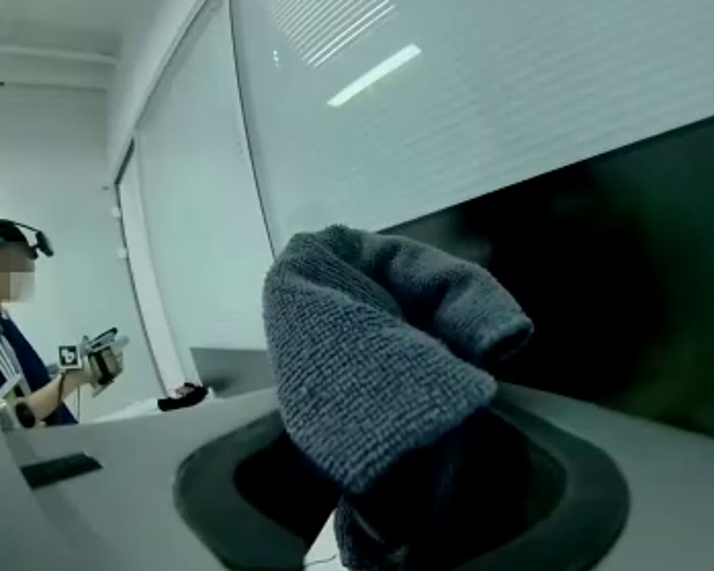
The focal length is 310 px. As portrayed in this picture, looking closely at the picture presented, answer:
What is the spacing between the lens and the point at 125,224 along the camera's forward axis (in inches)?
85.08

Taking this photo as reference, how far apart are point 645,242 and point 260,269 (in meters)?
0.914

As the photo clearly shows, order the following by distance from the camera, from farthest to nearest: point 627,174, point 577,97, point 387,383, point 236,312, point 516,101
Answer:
point 236,312 > point 516,101 > point 577,97 > point 627,174 > point 387,383

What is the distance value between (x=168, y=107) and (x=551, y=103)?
62.58 inches

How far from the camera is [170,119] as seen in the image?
1226 mm

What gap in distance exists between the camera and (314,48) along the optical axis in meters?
0.624

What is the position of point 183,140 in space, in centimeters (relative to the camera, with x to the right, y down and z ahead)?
(-75.9, -57.8, 115.5)

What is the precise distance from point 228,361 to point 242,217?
22.35 inches

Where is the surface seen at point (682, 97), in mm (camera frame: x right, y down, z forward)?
(454, -246, 233)

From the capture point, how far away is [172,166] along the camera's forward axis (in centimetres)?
126.6

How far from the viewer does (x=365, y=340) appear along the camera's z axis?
0.232 feet

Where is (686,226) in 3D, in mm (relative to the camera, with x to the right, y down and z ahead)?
(299, -40, 184)

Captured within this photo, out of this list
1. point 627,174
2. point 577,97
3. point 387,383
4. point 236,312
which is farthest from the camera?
point 236,312

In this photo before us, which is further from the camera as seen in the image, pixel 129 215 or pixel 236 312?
pixel 129 215

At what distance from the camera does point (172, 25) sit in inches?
42.85

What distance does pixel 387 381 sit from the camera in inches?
2.57

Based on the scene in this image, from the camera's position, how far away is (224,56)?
867 millimetres

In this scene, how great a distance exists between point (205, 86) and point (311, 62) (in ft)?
1.988

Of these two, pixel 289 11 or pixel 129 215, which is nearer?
pixel 289 11

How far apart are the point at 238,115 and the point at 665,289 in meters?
1.063

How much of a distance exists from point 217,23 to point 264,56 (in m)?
0.417

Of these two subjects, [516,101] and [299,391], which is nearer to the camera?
[299,391]

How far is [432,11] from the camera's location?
42.5 cm
